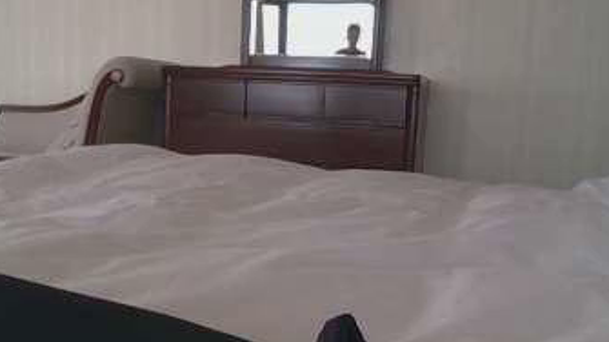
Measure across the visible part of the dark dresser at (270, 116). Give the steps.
Real size: about 113.4 cm
Endpoints: (166, 112), (420, 122)
Size in the image = sqrt((420 - 166)^2 + (122 - 112)^2) = 254 px
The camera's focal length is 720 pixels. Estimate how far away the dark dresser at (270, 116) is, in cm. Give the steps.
Depth = focal length * real size / size in the image = 720 * 113.4 / 254 = 321.4 cm
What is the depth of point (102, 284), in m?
0.564
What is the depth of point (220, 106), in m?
3.150
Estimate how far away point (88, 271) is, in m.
0.598
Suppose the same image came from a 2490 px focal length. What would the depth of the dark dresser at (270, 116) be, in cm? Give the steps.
Depth = focal length * real size / size in the image = 2490 * 113.4 / 254 = 1111.7 cm
